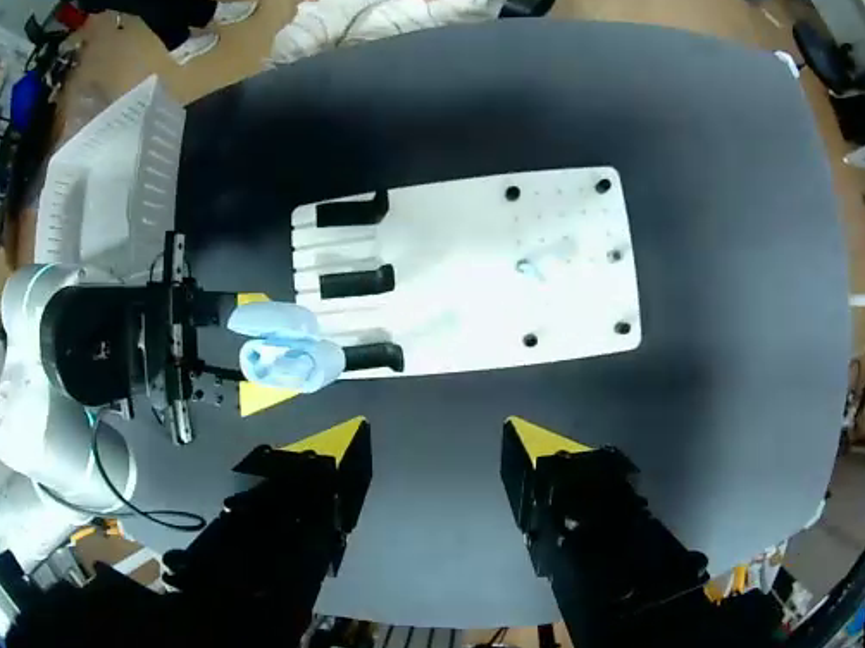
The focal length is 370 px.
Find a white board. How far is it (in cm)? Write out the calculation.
Position in the image: (509, 283)
Opposite edges: (454, 182), (475, 369)
Apparent size = √((475 - 454)² + (369 - 182)²) = 188 px
True size ≈ 15.7 cm
Distance from the camera = focal length · true size / apparent size = 370 · 15.7 / 188 = 30.9 cm
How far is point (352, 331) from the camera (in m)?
0.305
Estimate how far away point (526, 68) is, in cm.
30.3
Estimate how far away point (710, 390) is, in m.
0.278
